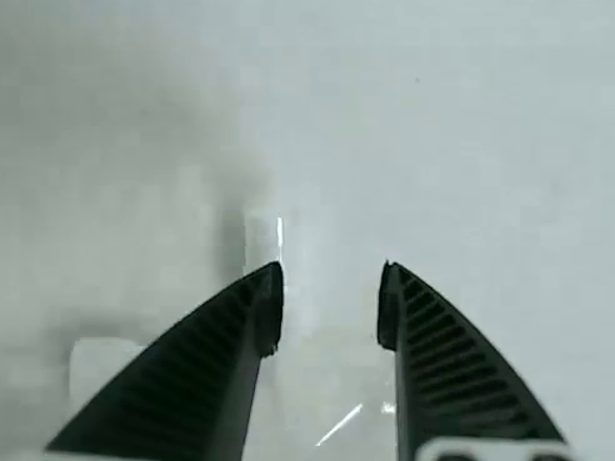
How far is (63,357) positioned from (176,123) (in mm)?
84

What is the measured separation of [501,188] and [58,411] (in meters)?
0.168

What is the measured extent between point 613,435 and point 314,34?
0.190 metres

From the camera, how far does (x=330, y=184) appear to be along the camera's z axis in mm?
190

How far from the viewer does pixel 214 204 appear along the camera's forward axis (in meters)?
0.186

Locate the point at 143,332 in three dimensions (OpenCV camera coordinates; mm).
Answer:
(-54, 34, 188)

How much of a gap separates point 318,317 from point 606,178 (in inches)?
4.64

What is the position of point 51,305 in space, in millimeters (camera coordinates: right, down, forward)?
(-81, 24, 183)

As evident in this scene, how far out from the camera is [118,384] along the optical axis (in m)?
0.094

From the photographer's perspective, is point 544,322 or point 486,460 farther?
point 544,322

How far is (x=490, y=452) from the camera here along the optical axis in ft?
0.258

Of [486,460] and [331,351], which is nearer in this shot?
[486,460]

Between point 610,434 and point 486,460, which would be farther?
point 610,434

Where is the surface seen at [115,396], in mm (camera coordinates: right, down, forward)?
(-31, 27, 92)

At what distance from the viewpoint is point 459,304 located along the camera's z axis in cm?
20.2

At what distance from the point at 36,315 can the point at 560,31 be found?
0.654 feet

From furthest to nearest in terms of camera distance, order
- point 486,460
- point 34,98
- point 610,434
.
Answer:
point 610,434 > point 34,98 > point 486,460

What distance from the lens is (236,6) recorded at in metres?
0.179

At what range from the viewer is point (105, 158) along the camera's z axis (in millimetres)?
180

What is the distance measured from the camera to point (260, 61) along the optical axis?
0.182 metres

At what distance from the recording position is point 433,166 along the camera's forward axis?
0.636 ft

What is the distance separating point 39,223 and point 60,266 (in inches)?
0.59

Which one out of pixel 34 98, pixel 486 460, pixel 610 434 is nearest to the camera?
pixel 486 460
